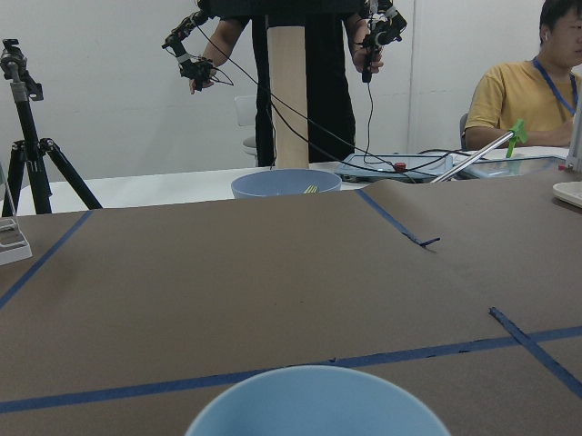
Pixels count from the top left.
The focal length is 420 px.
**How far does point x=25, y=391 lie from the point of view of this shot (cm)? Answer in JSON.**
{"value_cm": 26.5}

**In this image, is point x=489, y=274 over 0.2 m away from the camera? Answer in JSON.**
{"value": true}

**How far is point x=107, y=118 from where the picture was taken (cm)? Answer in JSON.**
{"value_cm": 228.3}

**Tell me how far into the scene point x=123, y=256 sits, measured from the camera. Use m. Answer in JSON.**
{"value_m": 0.458}

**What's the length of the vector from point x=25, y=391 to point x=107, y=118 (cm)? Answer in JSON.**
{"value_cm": 227.7}

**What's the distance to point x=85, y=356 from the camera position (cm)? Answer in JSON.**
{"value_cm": 29.7}

